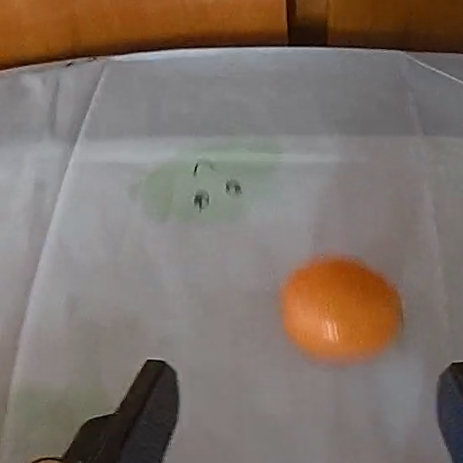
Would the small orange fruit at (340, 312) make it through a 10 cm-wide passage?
yes

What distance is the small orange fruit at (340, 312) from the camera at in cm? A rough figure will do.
16 cm

